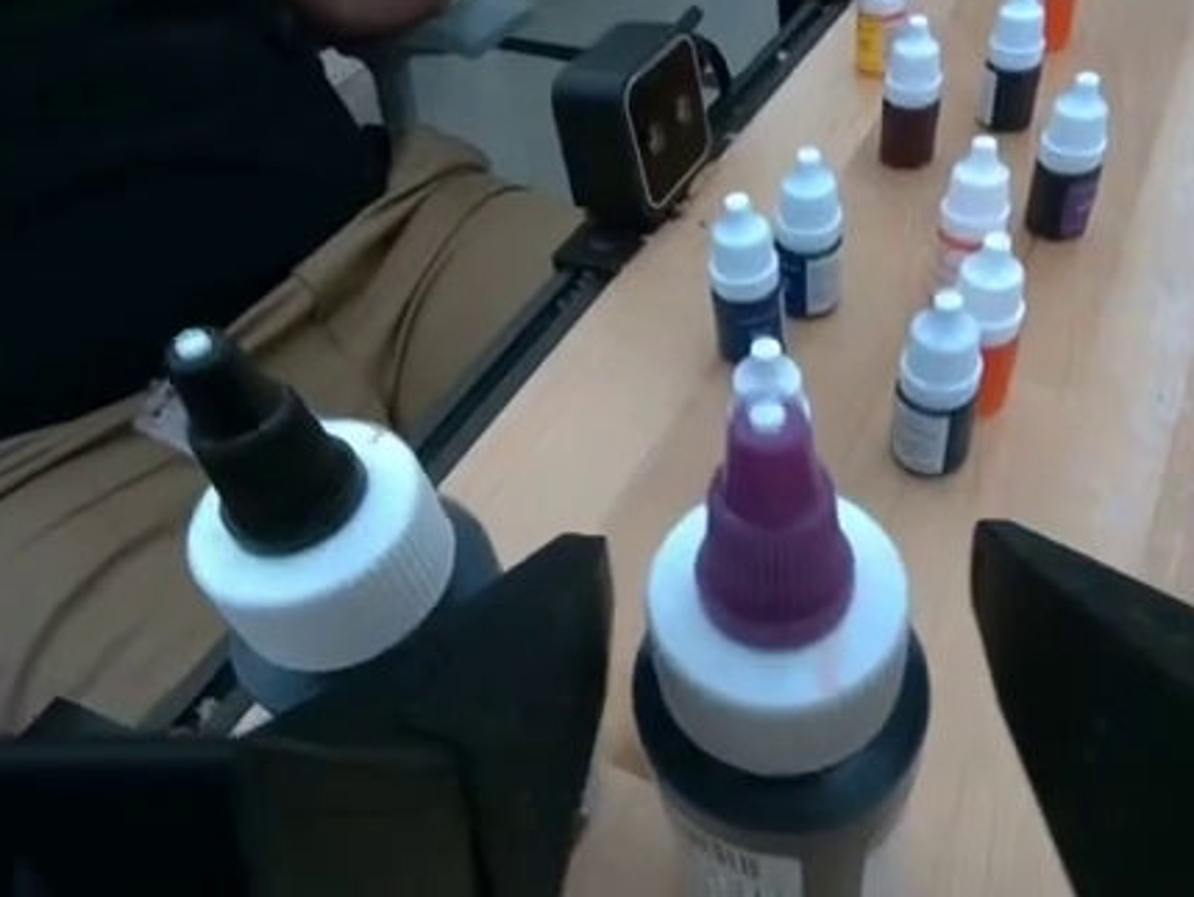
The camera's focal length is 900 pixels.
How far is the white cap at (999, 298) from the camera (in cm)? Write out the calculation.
Physical span ≈ 2.2 cm
Endpoints: (978, 252), (1017, 335)
Apparent span = √((1017 − 978)² + (335 − 252)²) = 92 px
Distance = focal length × physical span / apparent span = 900 × 2.2 / 92 = 21.5 cm
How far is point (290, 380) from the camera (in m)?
0.572
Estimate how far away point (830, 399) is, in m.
0.237
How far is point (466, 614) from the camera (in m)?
0.079
